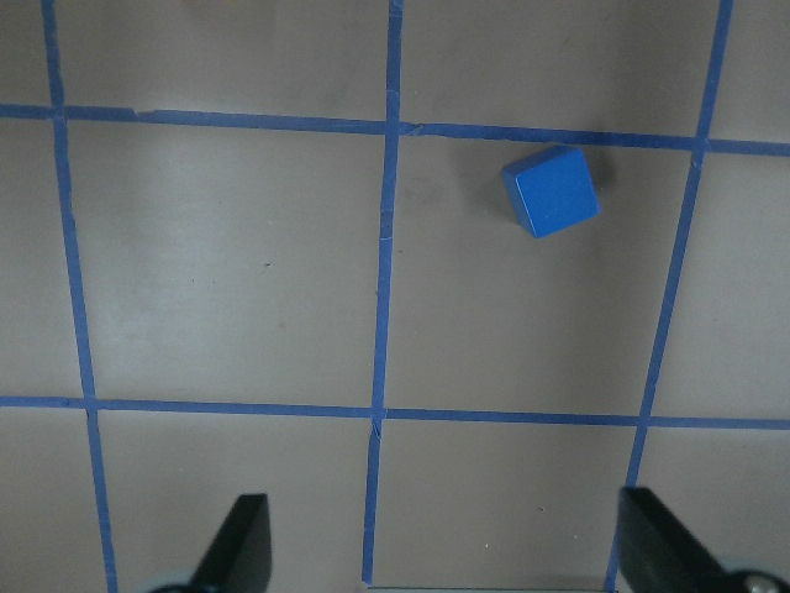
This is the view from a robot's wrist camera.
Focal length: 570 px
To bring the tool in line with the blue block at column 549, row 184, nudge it right.
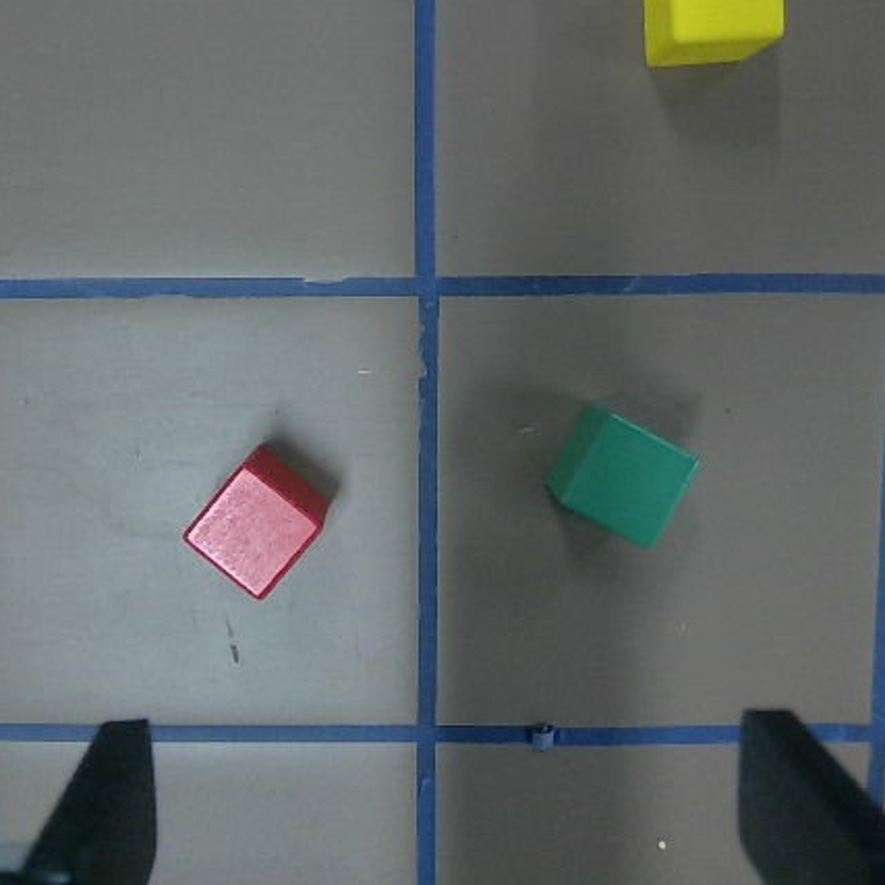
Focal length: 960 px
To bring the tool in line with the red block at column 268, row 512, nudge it left.
